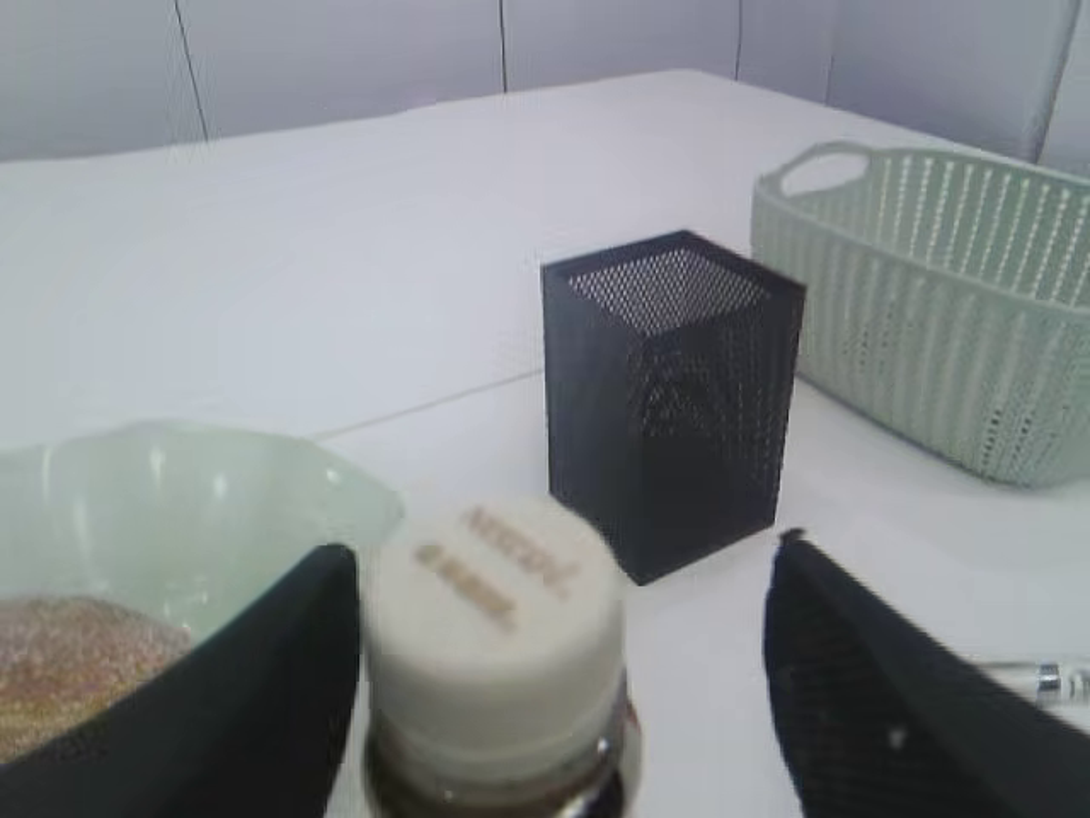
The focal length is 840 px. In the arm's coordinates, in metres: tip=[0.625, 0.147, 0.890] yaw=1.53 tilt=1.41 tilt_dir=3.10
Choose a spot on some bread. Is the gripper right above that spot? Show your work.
Bread: at (74, 651)
Where the gripper would land: (561, 602)
Gap right in the image ≈ -0.127 m
Gap up in the image ≈ 0.068 m (measured parallel to the ground, though from here the point appears below the landing spot)
Image right, in the arm's axes = (cos(yaw), sin(yaw)) = (cos(1.53), sin(1.53)) = (0.041, 0.999)
Image up, in the arm's axes = (-sin(yaw), cos(yaw)) = (-0.999, 0.041)
Move = gap right * image right + gap up * image up = -0.127 * (0.041, 0.999) + 0.068 * (-0.999, 0.041) = (-0.073, -0.124) m
Goal = tip + move = (0.625, 0.147) + (-0.073, -0.124) = (0.552, 0.023) m
Distance to move = sqrt((-0.073)^2 + (-0.124)^2) = 0.144 m
Lined up (within 0.02 m)? 0.144 >= 0.02, so no
